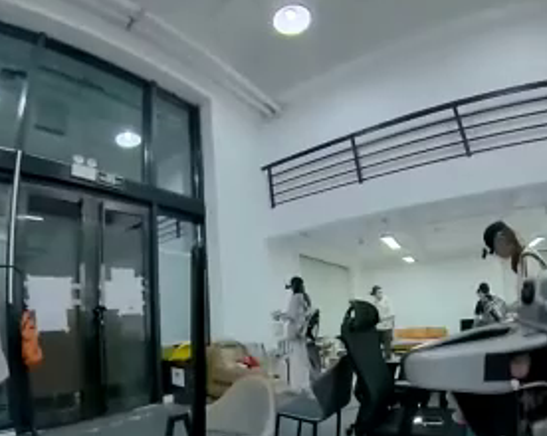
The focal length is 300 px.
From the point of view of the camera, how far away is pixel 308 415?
1680mm

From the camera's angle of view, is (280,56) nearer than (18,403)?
No

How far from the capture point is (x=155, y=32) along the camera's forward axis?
3625 mm

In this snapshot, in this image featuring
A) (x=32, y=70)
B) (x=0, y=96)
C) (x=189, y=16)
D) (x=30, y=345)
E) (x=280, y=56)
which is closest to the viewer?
(x=30, y=345)

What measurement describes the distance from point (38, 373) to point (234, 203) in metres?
3.465

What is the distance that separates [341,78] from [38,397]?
6.039 meters

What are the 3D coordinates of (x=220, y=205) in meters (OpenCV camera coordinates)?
(-0.738, -0.198, 4.302)

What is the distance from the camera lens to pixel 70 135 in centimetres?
291.3

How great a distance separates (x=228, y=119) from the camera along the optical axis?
5.002 meters

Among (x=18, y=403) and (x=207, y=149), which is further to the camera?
(x=207, y=149)

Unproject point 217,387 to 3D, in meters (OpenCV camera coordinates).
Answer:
(-0.624, 2.055, 3.207)

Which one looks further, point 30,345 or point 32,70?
point 32,70

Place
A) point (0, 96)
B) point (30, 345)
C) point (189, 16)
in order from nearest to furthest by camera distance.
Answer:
point (30, 345), point (0, 96), point (189, 16)

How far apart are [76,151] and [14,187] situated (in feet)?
2.967

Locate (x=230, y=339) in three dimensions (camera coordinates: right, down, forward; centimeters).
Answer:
(-52.7, 161.2, 372.7)

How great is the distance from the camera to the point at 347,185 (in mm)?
4605

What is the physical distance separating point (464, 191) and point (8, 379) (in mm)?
5347

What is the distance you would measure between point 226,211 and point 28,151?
105.45 inches

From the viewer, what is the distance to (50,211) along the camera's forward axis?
8.070 ft

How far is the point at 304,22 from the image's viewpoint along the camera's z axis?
13.188 feet

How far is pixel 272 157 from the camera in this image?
5.509m

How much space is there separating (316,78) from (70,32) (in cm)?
387.4

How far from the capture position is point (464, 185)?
3.728 m
